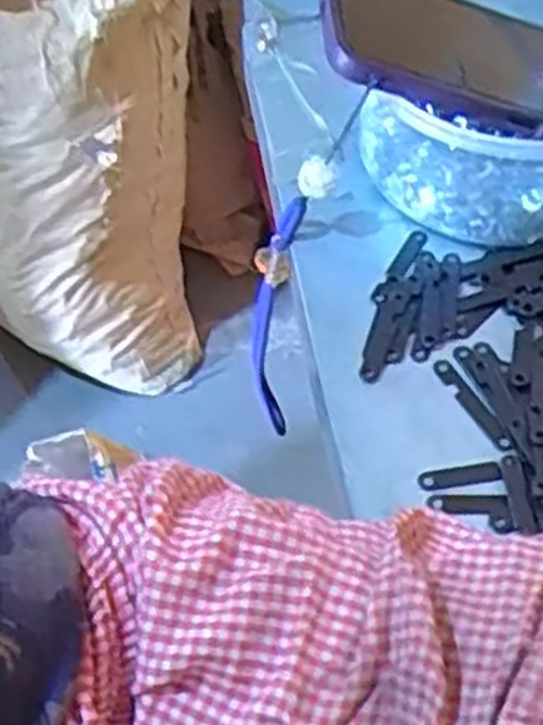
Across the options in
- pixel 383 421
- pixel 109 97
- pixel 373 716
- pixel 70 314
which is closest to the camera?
pixel 373 716

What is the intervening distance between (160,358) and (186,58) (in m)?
0.417

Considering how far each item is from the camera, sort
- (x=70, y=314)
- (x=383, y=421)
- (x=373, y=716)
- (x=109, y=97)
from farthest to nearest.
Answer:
1. (x=70, y=314)
2. (x=109, y=97)
3. (x=383, y=421)
4. (x=373, y=716)

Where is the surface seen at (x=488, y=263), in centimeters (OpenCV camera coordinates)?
(10.3, -4.7, 48.2)

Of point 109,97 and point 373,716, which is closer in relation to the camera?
point 373,716

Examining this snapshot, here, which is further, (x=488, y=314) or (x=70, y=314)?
(x=70, y=314)

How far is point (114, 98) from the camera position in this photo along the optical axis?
46.90 inches

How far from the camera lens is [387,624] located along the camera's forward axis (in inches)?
11.86

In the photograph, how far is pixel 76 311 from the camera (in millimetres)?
1349

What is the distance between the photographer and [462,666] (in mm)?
296

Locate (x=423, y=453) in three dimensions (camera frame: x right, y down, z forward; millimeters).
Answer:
(63, 38, 415)

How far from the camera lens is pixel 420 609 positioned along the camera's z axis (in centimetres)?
29.7

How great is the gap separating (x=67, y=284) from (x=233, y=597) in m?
1.053

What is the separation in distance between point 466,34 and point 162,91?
0.692m

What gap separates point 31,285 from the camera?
1290 millimetres

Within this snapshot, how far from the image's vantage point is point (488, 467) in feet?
1.359

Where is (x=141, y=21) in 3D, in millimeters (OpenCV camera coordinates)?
(-147, -383, 1150)

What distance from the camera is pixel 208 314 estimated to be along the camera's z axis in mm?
1592

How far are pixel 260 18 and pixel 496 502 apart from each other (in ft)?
1.095

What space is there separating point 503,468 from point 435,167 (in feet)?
0.514

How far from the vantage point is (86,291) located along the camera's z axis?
52.92 inches

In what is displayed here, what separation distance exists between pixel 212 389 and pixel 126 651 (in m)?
1.190

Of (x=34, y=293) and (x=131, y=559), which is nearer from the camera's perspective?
(x=131, y=559)
